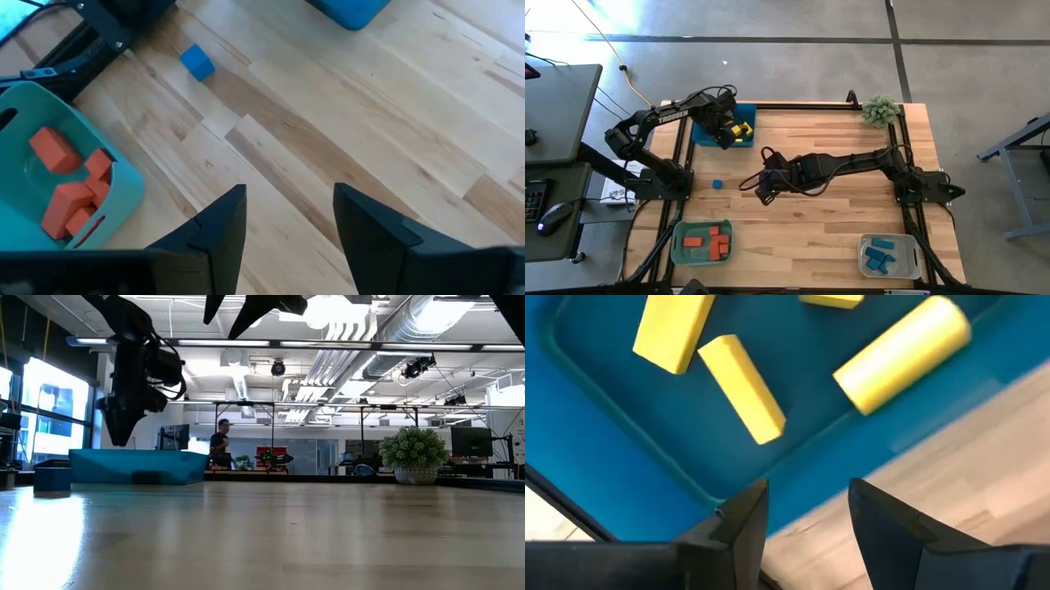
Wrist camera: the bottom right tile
How should the TCP move, along its own three axes, to reach the yellow blocks at (x=744, y=387)? Give it in mm.
=> To get to the yellow blocks at (x=744, y=387): 34mm left, 36mm up and 44mm forward.
